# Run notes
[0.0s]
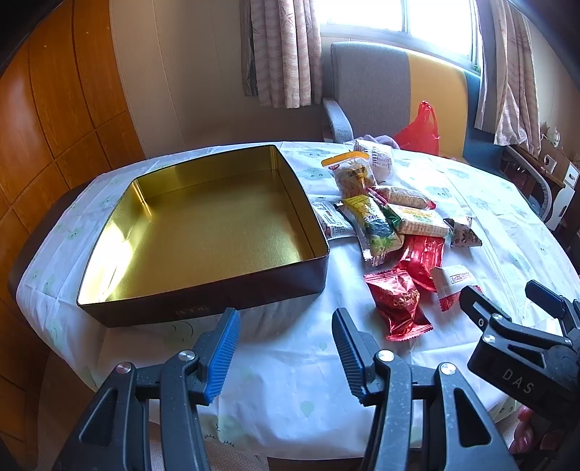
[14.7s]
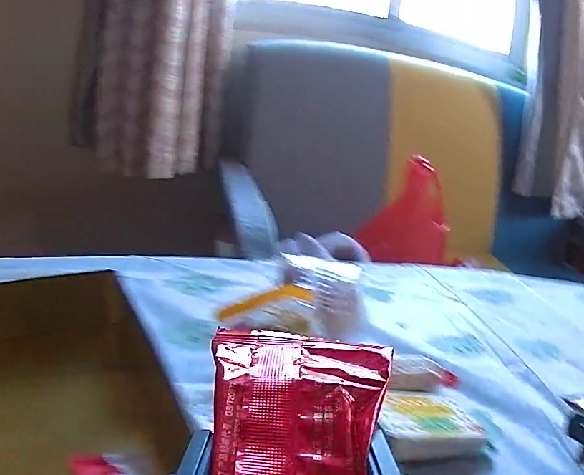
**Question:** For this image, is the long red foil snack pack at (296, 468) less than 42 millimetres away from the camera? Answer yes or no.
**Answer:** no

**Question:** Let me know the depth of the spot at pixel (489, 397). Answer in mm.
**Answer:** roughly 316 millimetres

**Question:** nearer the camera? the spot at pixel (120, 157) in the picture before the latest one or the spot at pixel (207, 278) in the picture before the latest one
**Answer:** the spot at pixel (207, 278) in the picture before the latest one

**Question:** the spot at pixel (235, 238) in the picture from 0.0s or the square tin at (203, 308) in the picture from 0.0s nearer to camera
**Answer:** the square tin at (203, 308) in the picture from 0.0s

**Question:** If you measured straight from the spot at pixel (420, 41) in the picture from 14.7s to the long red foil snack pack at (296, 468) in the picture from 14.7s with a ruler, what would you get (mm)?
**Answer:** roughly 1558 millimetres

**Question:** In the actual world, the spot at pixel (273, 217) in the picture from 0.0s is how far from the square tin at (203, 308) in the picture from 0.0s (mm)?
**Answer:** roughly 158 millimetres

